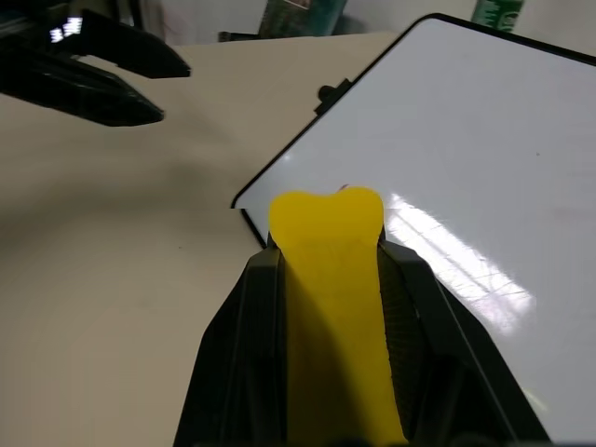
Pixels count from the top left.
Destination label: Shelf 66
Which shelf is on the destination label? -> Shelf 66
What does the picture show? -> A black gripper holds a yellow object near a glossy white board on a pale surface, with another dark gripper at the upper left.
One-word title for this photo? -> Gripping
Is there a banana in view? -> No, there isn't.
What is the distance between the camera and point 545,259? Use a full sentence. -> The estimated depth of point 545,259 from the camera is 15.6 cm.
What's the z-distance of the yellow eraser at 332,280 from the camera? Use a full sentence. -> From the lens, the yellow eraser at 332,280 is about 9.2 cm away.
